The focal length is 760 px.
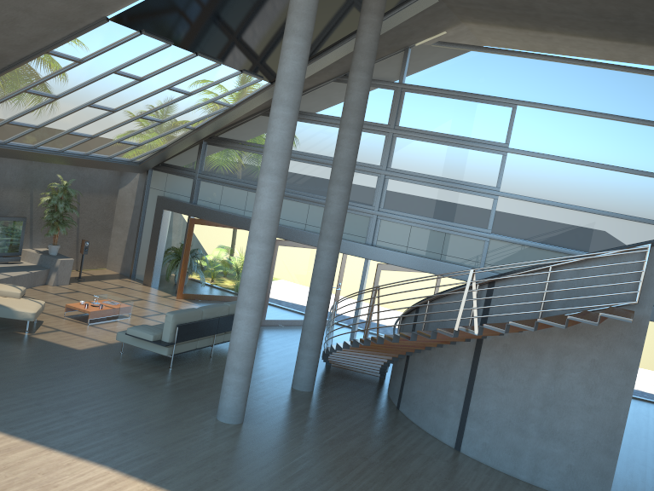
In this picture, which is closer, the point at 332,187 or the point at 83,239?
the point at 332,187

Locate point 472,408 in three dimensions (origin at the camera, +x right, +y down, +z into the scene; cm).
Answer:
(211, 236, 1084)

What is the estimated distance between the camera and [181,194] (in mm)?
18945

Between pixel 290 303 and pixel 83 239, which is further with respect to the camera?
pixel 83 239

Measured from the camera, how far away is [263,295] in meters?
10.4

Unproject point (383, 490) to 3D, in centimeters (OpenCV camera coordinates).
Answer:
(68, 296, 911)

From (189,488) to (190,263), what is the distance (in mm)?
10394

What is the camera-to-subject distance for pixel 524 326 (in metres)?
9.07

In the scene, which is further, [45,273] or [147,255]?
[147,255]

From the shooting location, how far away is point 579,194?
14.8m

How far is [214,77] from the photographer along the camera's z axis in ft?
47.8

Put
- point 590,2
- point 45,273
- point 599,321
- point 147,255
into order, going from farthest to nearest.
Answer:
point 147,255
point 45,273
point 590,2
point 599,321

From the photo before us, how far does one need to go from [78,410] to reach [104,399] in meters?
0.60

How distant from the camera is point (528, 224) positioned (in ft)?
49.6

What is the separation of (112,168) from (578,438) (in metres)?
12.9

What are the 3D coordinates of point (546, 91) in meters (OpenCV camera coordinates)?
(4.39, -3.07, 14.94)

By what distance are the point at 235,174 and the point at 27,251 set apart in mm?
5043

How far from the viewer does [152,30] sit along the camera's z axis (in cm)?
1188

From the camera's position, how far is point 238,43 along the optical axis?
13.3 m

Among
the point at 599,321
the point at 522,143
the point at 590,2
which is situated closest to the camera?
the point at 599,321

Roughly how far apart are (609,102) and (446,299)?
237 inches

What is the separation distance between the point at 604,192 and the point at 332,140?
19.2ft

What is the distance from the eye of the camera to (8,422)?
921 centimetres
